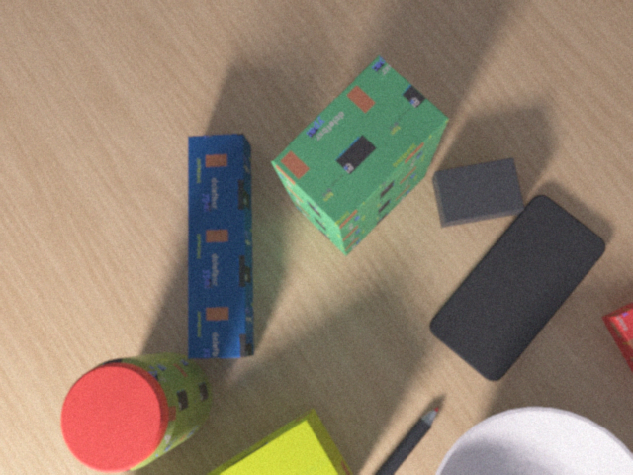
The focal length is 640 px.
**Question:** What's the distance from my viewpoint to the box seen at <220, 247>? [centimeters] Leave out the unit.
**Answer:** 55.2

**Question:** Could you estimate how far pixel <90, 225> is from the camera? [centimeters] Leave out the unit.
**Answer:** 60.4

**Question:** What's the distance from my viewpoint to pixel <581, 455>? [centimeters] Leave out the unit.
**Answer:** 52.6

